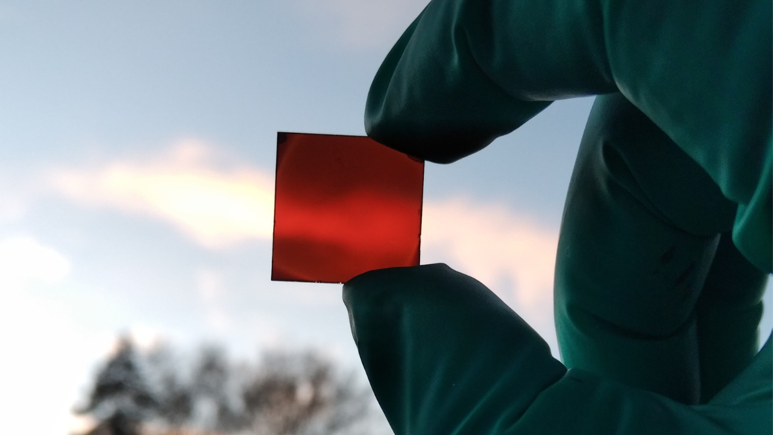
Estimate depth: the spot at pixel x=589, y=323. I need it in inches. Answer in JSON.
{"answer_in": 6.6}
Please determine how far apart the spot at pixel x=379, y=205 and the spot at pixel x=444, y=122 are. I need it in inches. Answer in JSON.
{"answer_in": 0.9}
Can you tell how far the red square sample is from the camera, in inches? Answer in JSON.
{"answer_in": 7.0}
What's the depth of the spot at pixel x=444, y=122 in this frame, in inches? Answer in JSON.
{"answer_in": 6.4}
What depth does the camera see the spot at pixel x=623, y=244 at, in inches? Answer in JSON.
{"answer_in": 6.3}
Tell me the distance between the spot at pixel x=589, y=323 and the red square sample at x=344, y=207. I need it in inches. Answer in JSON.
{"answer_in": 1.8}
What's the distance to the spot at pixel x=379, y=205 from the camera position, in inches? Answer in JSON.
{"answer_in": 7.0}
